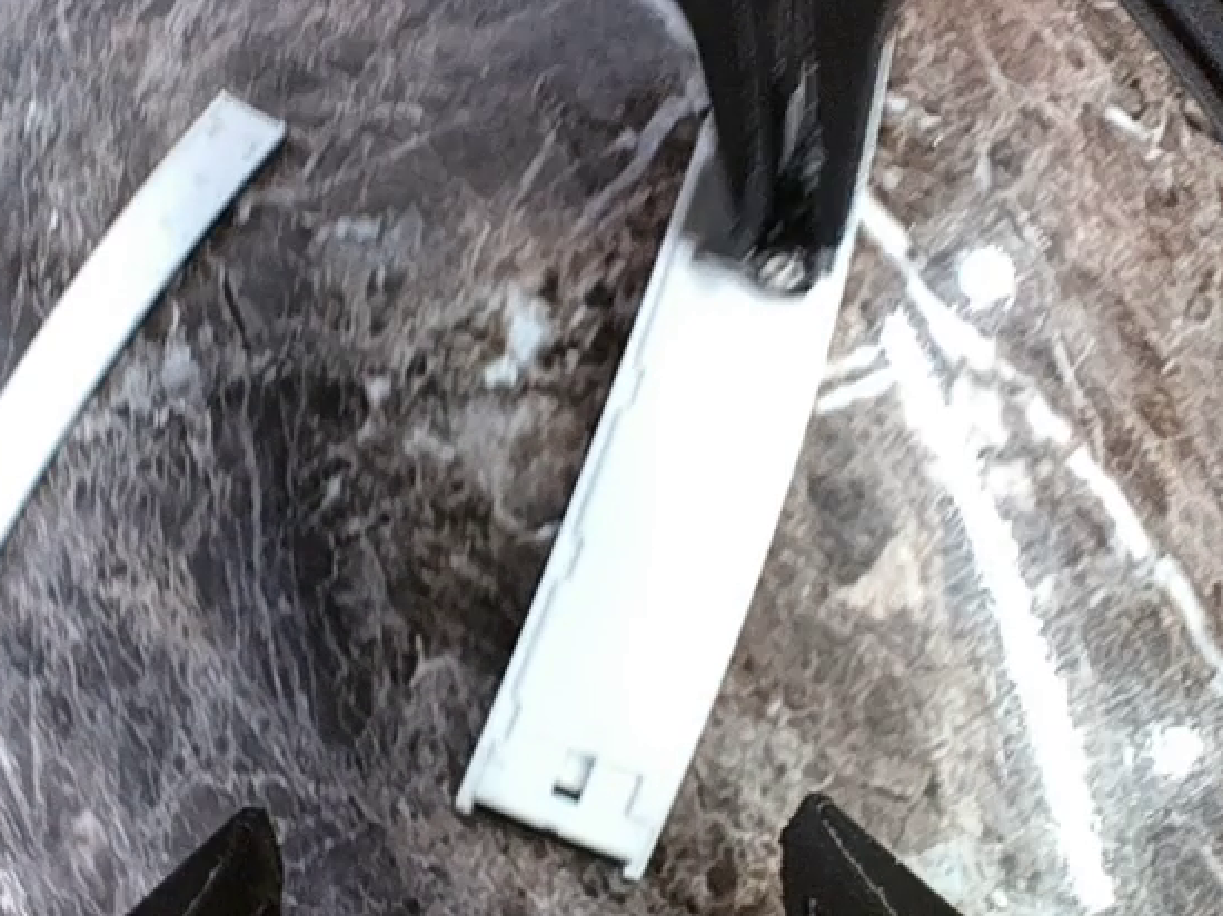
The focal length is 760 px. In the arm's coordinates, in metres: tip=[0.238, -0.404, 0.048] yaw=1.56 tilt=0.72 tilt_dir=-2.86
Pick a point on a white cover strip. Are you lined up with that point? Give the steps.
White cover strip: pixel (227, 145)
Where the gripper would land if it went straight down: (547, 835)
Error right in the picture: about -0.080 m
Error up in the picture: about 0.143 m
Picture right, in the arm's axes = (cos(yaw), sin(yaw)) = (cos(1.56), sin(1.56)) = (0.011, 1.000)
Picture up, in the arm's axes = (-sin(yaw), cos(yaw)) = (-1.000, 0.011)
Move = error right * picture right + error up * picture up = -0.080 * (0.011, 1.000) + 0.143 * (-1.000, 0.011) = (-0.144, -0.078) m
Target = tip + move = (0.238, -0.404) + (-0.144, -0.078) = (0.094, -0.482) m
Length of the move = sqrt((-0.144)^2 + (-0.078)^2) = 0.164 m
Lined up (within 0.02 m)? 0.164 >= 0.02, so no
